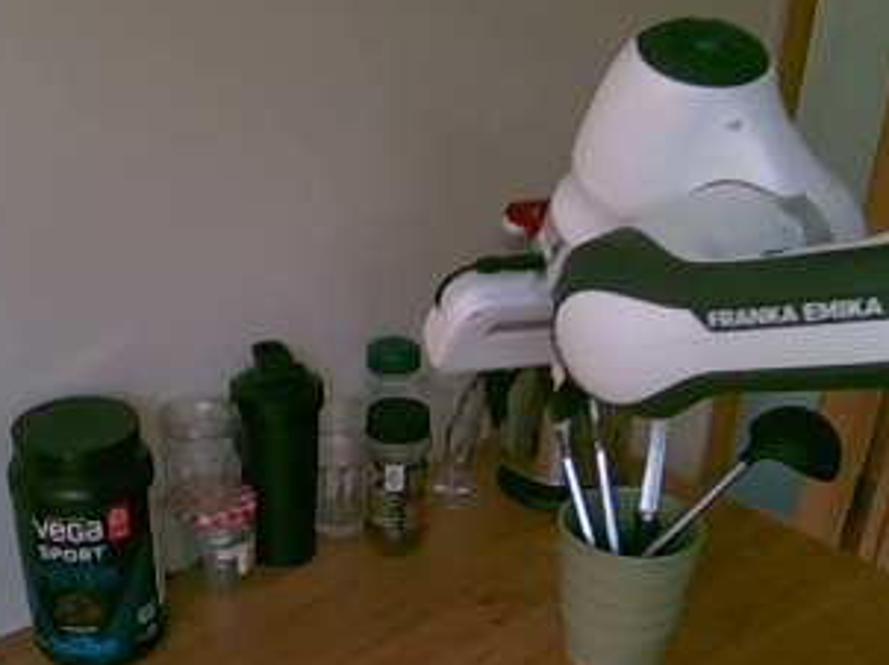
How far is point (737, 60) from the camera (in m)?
0.607
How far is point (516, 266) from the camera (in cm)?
74.1
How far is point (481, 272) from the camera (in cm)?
73.7
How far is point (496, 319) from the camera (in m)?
0.762
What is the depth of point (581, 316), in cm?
59.5
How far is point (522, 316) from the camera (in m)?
0.765
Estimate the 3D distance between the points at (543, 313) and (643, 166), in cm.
14.5
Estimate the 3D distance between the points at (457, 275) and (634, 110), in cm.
15.5
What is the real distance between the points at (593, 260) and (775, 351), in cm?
10.7
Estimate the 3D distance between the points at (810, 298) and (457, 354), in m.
0.309
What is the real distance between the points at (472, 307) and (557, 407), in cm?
17.7
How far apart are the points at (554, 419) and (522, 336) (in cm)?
13.6
